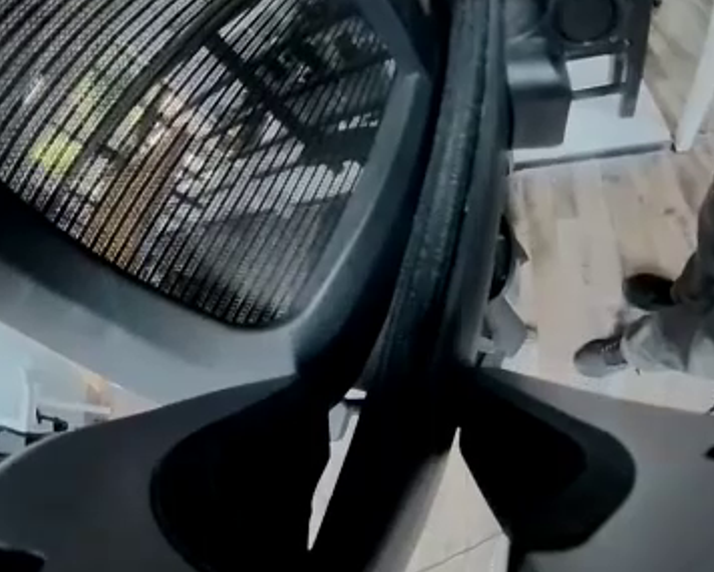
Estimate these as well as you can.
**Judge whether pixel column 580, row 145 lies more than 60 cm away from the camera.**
Yes

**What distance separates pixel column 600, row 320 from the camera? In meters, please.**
Roughly 0.825 m

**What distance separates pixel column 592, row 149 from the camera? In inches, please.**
Roughly 35.5 in

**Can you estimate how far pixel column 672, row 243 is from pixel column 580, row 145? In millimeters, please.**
Roughly 525 mm

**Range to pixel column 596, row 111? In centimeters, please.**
Roughly 86.6 cm

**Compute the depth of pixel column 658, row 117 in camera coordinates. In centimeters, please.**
Roughly 72.3 cm

